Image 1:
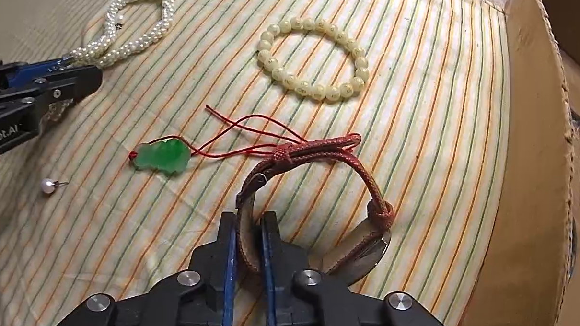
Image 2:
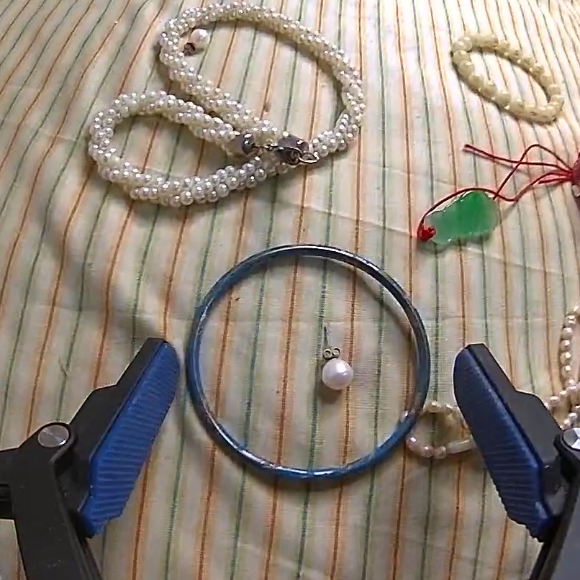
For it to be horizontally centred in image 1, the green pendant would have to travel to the right.
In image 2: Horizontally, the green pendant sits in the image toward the right.
